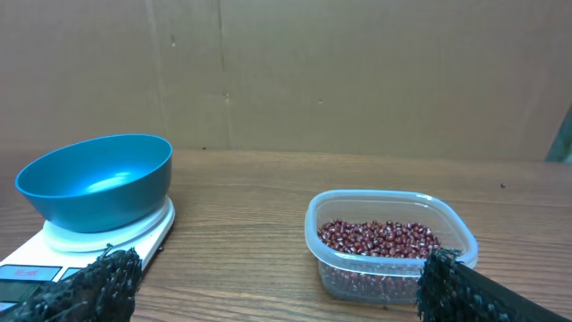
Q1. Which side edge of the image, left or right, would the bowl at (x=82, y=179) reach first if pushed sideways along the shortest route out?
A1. Left.

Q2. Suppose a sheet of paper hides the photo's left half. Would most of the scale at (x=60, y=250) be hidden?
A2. Yes.

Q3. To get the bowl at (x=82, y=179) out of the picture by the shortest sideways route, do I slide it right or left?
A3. Left.

